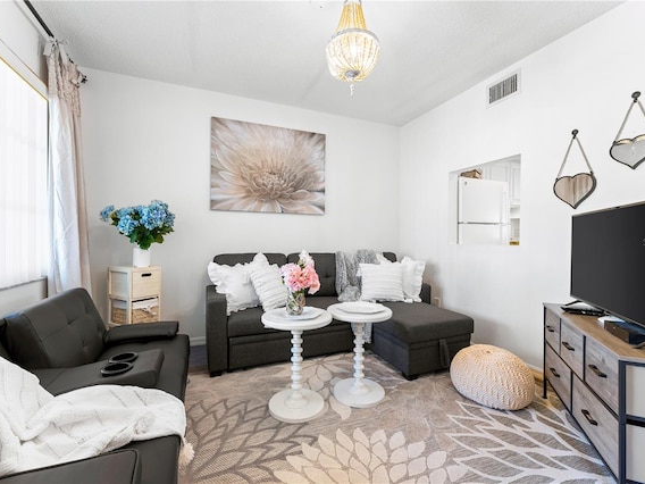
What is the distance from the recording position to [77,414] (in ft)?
3.62

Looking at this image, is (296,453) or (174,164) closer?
(296,453)

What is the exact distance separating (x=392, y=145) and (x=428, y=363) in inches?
116

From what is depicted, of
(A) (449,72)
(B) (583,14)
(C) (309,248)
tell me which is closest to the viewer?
(B) (583,14)

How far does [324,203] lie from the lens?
3871mm

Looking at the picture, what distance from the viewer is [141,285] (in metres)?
2.64

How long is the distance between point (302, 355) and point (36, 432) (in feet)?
6.80

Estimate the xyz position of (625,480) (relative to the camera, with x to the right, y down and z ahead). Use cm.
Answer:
(132, 104, 136)

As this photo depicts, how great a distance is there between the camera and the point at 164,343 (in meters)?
2.10

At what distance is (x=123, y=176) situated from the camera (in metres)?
3.04

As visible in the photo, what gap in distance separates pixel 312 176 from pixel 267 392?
2.47 meters

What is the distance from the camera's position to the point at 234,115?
343 centimetres

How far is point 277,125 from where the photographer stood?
3.63m

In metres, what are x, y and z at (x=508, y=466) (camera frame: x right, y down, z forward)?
(0.96, 1.16, 1.60)

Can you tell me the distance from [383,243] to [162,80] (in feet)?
10.5

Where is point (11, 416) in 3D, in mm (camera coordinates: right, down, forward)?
(-1023, 573, 1005)

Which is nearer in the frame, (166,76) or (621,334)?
(621,334)

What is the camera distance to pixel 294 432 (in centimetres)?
186

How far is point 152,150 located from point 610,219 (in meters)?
3.75

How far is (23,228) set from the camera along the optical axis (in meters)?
2.00

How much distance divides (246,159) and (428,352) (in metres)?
2.70

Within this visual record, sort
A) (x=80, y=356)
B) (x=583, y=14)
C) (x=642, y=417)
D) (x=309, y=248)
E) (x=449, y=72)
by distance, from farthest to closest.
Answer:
(x=309, y=248)
(x=449, y=72)
(x=583, y=14)
(x=80, y=356)
(x=642, y=417)

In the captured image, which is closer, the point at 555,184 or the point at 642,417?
the point at 642,417
